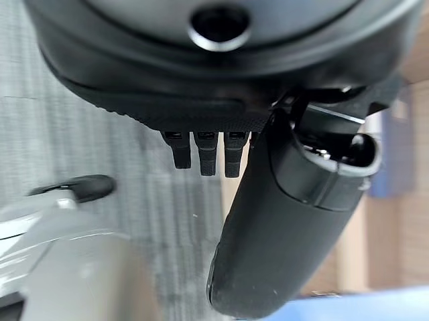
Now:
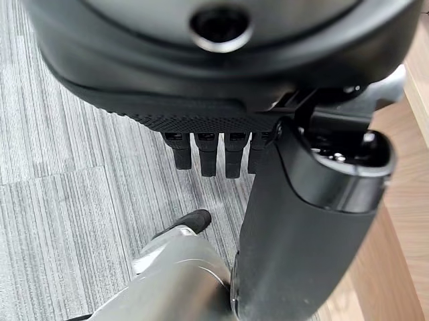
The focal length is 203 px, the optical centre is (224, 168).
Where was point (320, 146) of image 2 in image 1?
on the gripper
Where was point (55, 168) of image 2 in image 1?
out of view
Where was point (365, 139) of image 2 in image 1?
on the gripper
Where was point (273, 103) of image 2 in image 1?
on the gripper
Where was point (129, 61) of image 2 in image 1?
on the gripper
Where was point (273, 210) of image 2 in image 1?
on the gripper
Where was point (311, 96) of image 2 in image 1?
on the gripper
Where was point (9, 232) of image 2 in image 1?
out of view
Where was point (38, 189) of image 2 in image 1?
out of view
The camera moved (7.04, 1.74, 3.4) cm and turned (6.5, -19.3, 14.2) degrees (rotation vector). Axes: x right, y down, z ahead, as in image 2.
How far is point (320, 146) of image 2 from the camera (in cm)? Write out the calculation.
Same point in image 1: it moves with the camera, so can't triangulate
Depth by eye ≈ 6.5 cm
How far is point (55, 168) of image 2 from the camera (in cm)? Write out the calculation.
Same point in image 1: out of view, so can't triangulate
Depth by eye ≈ 59.4 cm
